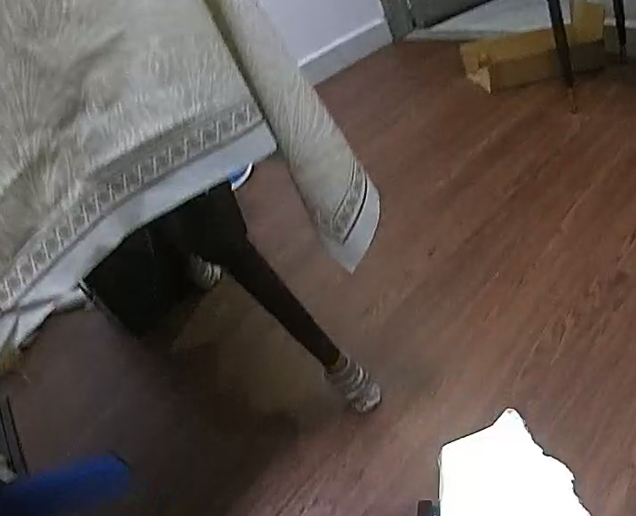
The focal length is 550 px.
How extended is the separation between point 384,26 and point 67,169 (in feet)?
6.563

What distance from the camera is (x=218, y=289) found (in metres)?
1.155

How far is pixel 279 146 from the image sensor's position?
47.5 centimetres

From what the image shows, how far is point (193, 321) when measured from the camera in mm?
1107

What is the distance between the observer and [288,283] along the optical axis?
1.073 m

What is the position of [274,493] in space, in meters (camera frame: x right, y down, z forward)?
(-0.070, 0.323, 0.713)

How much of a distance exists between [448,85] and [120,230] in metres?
1.364

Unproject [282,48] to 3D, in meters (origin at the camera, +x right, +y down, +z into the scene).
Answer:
(-0.037, -0.177, 0.438)

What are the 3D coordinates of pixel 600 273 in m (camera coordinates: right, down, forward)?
(0.448, 0.013, 0.791)

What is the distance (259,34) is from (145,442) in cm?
73.1

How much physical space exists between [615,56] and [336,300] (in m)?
1.165

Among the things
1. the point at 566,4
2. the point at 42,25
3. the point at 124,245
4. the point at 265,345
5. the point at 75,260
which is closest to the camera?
the point at 42,25

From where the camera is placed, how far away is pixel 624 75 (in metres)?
1.316

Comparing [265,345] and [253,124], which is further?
[265,345]

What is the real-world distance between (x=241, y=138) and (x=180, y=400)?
0.641 metres

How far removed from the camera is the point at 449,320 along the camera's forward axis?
835mm

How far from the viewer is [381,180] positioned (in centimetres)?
125.0

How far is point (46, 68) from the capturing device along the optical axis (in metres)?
0.354

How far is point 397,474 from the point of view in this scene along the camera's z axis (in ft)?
2.170

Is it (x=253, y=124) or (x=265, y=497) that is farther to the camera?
(x=265, y=497)

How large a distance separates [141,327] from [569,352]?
86.4cm

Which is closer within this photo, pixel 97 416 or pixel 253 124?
pixel 253 124

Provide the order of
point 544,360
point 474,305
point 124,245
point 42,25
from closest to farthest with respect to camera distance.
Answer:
point 42,25 < point 544,360 < point 474,305 < point 124,245
